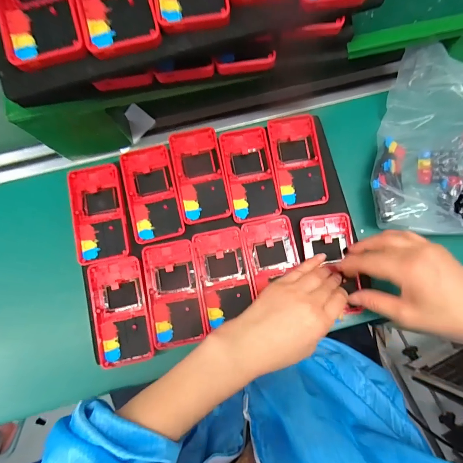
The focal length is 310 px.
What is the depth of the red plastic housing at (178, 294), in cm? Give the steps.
Edge pixels: (164, 242), (181, 345)
Physical span: about 12.7 cm
Span in pixels = sqrt((181 - 164)^2 + (345 - 242)^2) = 104 px
Depth = focal length * physical span / span in pixels = 310 * 12.7 / 104 = 37.9 cm
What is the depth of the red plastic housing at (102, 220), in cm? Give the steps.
Edge pixels: (91, 166), (104, 258)
Physical span: about 11.7 cm
Span in pixels = sqrt((104 - 91)^2 + (258 - 166)^2) = 93 px
Depth = focal length * physical span / span in pixels = 310 * 11.7 / 93 = 39.0 cm
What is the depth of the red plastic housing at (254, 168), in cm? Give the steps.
Edge pixels: (240, 129), (258, 219)
Physical span: about 11.9 cm
Span in pixels = sqrt((258 - 240)^2 + (219 - 129)^2) = 92 px
Depth = focal length * physical span / span in pixels = 310 * 11.9 / 92 = 40.1 cm
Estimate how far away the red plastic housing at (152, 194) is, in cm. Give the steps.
Edge pixels: (141, 149), (161, 240)
Physical span: about 11.8 cm
Span in pixels = sqrt((161 - 141)^2 + (240 - 149)^2) = 93 px
Depth = focal length * physical span / span in pixels = 310 * 11.8 / 93 = 39.3 cm
